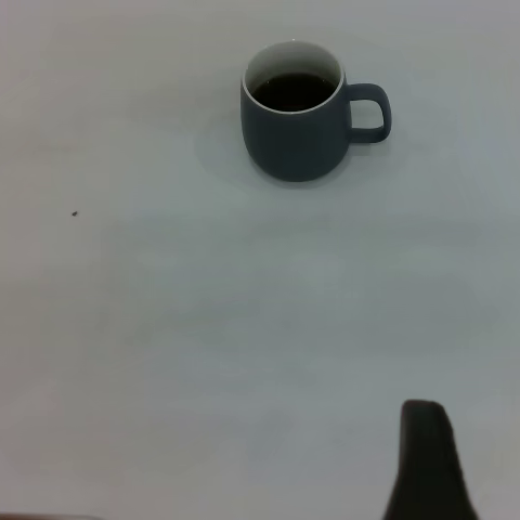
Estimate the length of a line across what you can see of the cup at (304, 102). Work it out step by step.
Real size ≈ 12.2 cm
Endpoints: (271, 45), (339, 161)
Size in the image = sqrt((339 - 271)^2 + (161 - 45)^2) = 134 px
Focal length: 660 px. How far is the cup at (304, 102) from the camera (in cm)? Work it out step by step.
Distance = focal length * real size / size in the image = 660 * 12.2 / 134 = 60.1 cm
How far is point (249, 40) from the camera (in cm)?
75.4
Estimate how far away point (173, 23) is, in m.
0.765
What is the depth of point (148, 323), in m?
0.580
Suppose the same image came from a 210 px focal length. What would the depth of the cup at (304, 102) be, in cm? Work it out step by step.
Distance = focal length * real size / size in the image = 210 * 12.2 / 134 = 19.1 cm
